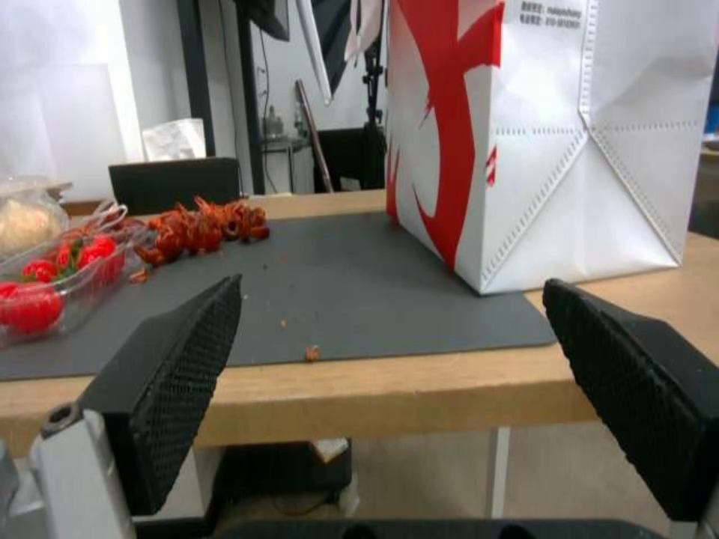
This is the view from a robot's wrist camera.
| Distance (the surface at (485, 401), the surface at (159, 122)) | 93 centimetres. |
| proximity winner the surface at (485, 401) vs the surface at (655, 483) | The surface at (655, 483). |
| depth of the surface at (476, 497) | 112 centimetres. |
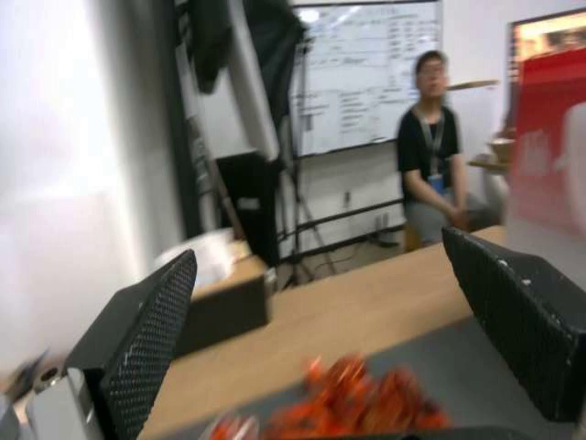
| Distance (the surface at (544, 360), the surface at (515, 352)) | 1 centimetre. |
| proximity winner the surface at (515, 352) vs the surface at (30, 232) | The surface at (515, 352). |
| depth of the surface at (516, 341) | 8 centimetres. |
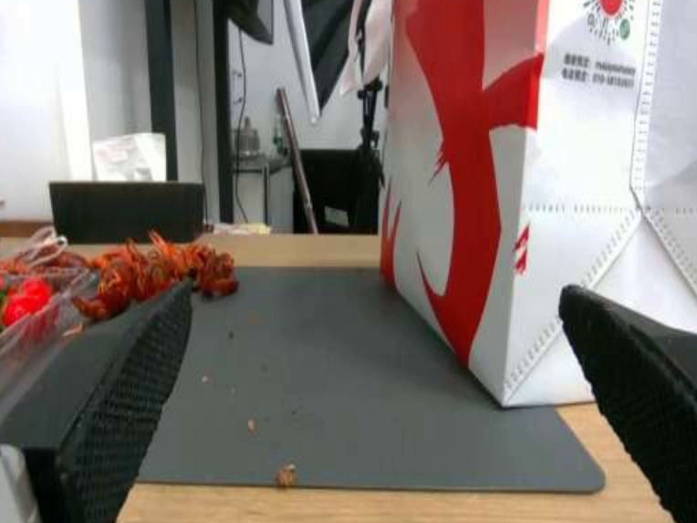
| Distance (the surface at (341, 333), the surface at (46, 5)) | 75 centimetres. |
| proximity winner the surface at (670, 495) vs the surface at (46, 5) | The surface at (670, 495). |
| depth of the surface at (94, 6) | 81 centimetres. |
